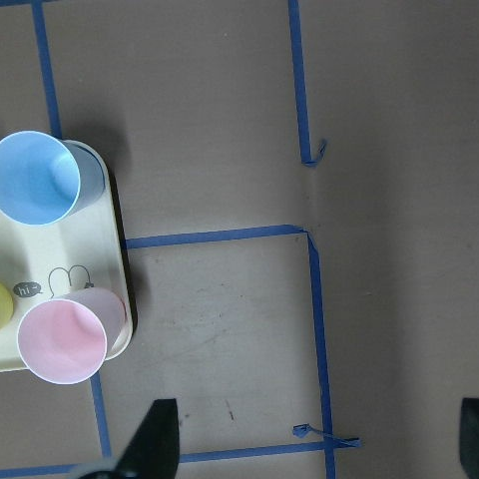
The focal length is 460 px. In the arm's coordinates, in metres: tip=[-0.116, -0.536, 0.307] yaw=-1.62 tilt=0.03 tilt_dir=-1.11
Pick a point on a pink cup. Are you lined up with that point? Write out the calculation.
Pink cup: at (67, 334)
Going straight down, the gripper lands at: (295, 267)
Error right in the picture ≈ -0.221 m
Error up in the picture ≈ -0.057 m
Picture right, in the arm's axes = (cos(yaw), sin(yaw)) = (cos(-1.62), sin(-1.62)) = (-0.049, -0.999)
Picture up, in the arm's axes = (-sin(yaw), cos(yaw)) = (0.999, -0.049)
Move = error right × picture right + error up × picture up = -0.221 × (-0.049, -0.999) + (-0.057) × (0.999, -0.049) = (-0.046, 0.224) m
Goal = tip + move = (-0.116, -0.536) + (-0.046, 0.224) = (-0.162, -0.312) m
Length of the move = √((-0.046)² + 0.224²) = 0.229 m
Lined up (within 0.02 m)? 0.229 ≥ 0.02, so no
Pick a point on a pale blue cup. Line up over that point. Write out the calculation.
Pale blue cup: at (42, 179)
Going straight down, the gripper lands at: (295, 267)
Error right in the picture ≈ -0.239 m
Error up in the picture ≈ 0.092 m
Picture right, in the arm's axes = (cos(yaw), sin(yaw)) = (cos(-1.62), sin(-1.62)) = (-0.049, -0.999)
Picture up, in the arm's axes = (-sin(yaw), cos(yaw)) = (0.999, -0.049)
Move = error right × picture right + error up × picture up = -0.239 × (-0.049, -0.999) + 0.092 × (0.999, -0.049) = (0.104, 0.234) m
Goal = tip + move = (-0.116, -0.536) + (0.104, 0.234) = (-0.012, -0.302) m
Length of the move = √(0.104² + 0.234²) = 0.256 m
Lined up before the move (within 0.02 m)? 0.256 ≥ 0.02, so no
